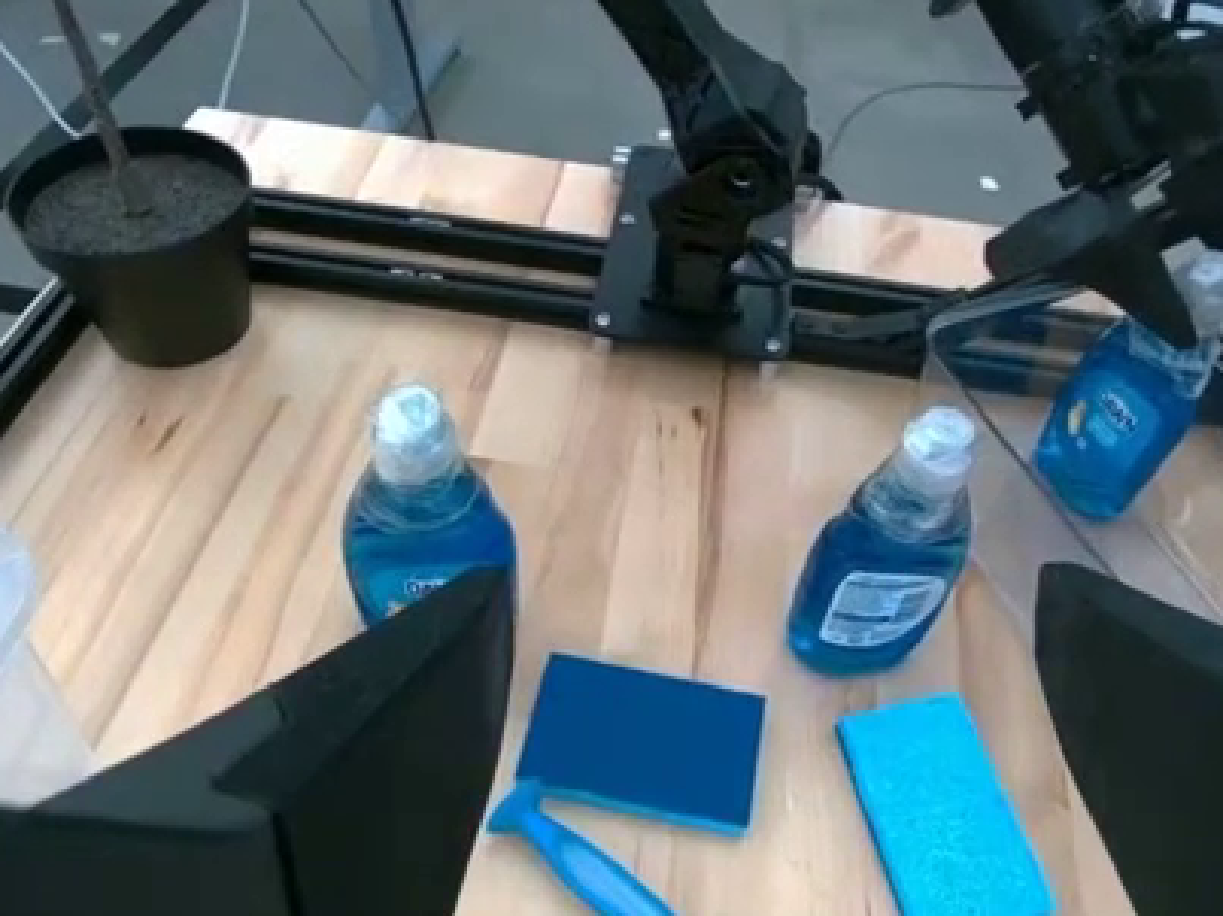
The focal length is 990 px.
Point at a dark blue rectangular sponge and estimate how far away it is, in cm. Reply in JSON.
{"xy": [641, 741], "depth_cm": 44.4}
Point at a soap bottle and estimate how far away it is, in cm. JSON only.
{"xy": [1127, 401], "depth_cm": 52.0}
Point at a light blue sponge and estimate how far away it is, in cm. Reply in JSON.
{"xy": [960, 859], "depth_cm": 42.1}
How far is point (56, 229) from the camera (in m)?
0.516
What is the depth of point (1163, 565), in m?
0.561
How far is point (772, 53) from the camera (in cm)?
275.0
